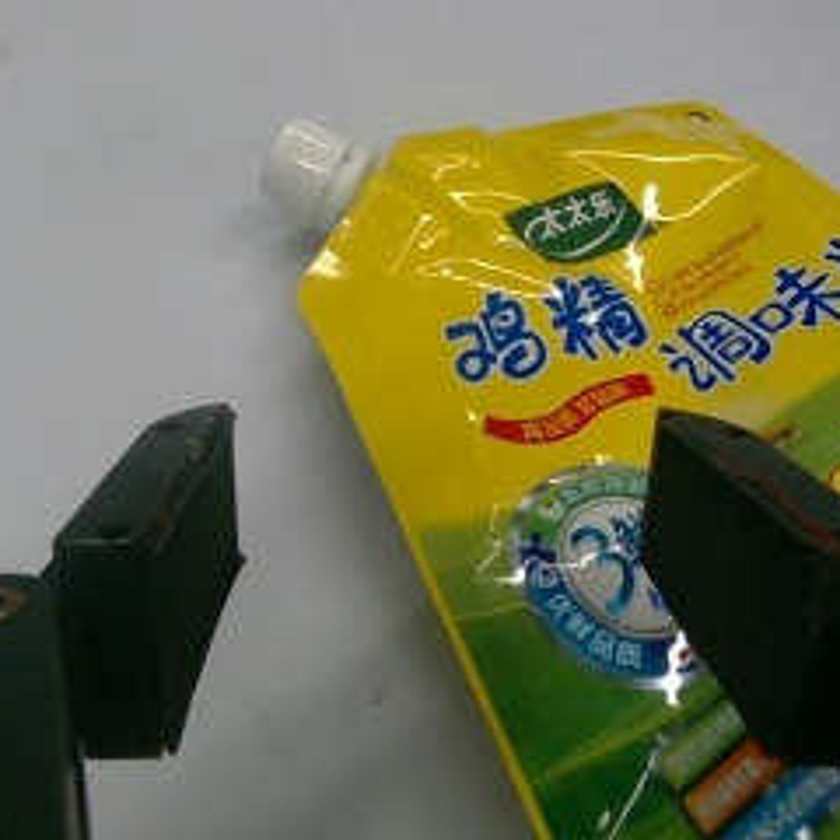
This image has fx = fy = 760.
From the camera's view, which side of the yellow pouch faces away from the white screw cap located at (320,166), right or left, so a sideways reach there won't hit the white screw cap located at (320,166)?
Right
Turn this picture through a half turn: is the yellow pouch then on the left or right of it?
Left
